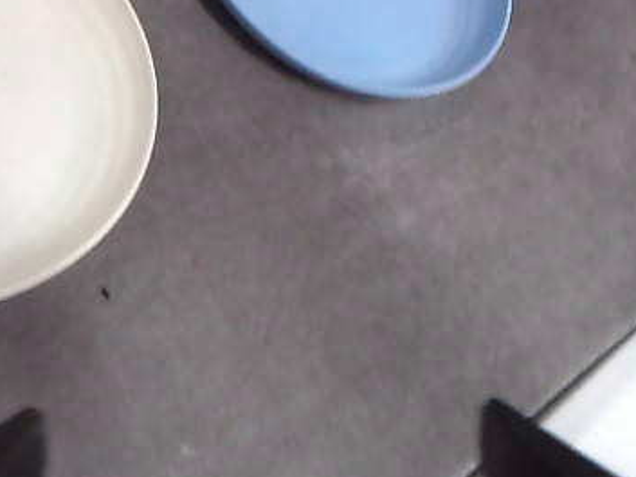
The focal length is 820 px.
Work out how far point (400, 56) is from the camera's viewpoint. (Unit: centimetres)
Roughly 45.5 centimetres.
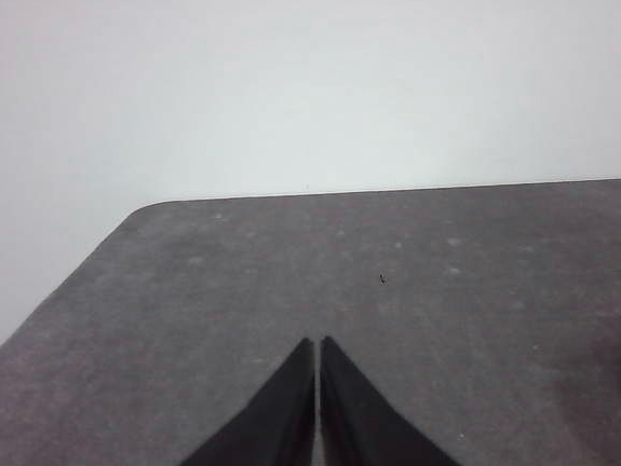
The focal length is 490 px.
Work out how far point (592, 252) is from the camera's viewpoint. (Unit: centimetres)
Roughly 53.0 centimetres.
